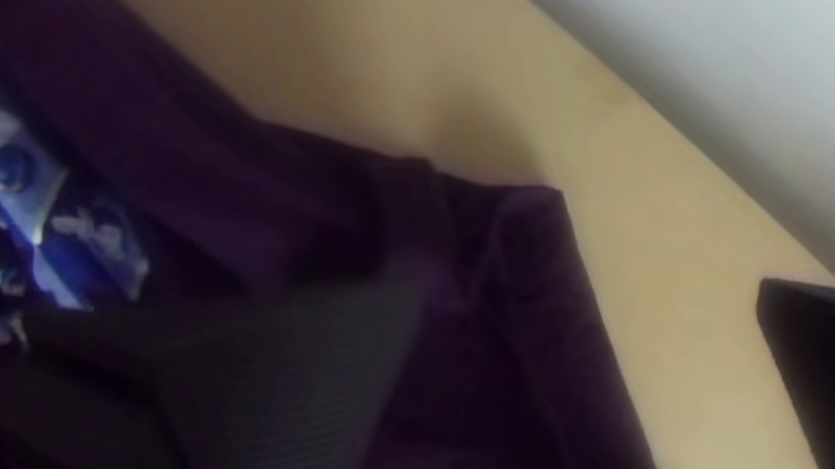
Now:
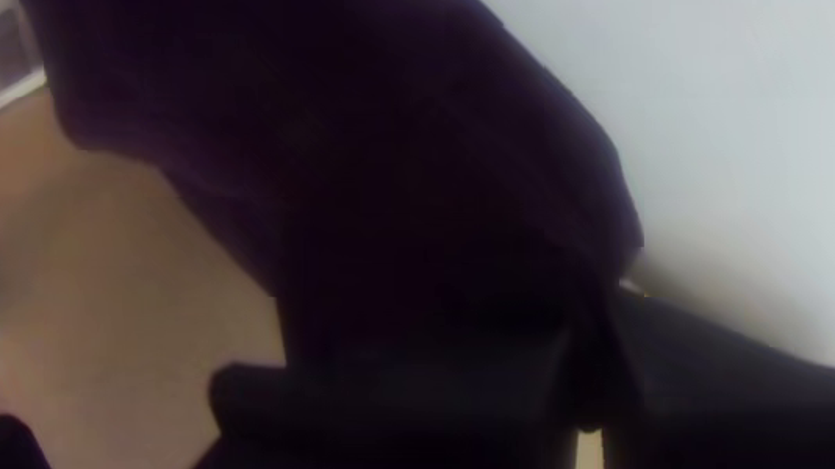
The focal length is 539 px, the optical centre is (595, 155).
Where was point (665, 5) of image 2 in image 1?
out of view
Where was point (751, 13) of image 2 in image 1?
out of view
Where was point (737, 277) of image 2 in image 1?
out of view
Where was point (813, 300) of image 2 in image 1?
out of view
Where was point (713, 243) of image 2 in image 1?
out of view
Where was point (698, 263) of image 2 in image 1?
[815, 149]
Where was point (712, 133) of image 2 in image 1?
out of view
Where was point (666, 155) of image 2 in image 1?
out of view
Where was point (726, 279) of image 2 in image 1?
out of view
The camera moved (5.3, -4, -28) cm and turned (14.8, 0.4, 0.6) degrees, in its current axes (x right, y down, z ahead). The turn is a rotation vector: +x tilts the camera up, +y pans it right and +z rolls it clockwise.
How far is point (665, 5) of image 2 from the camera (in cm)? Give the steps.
Match in image 1: out of view, so can't triangulate
Estimated depth ≈ 57.7 cm
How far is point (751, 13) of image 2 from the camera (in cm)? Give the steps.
Match in image 1: out of view, so can't triangulate
Estimated depth ≈ 52.7 cm
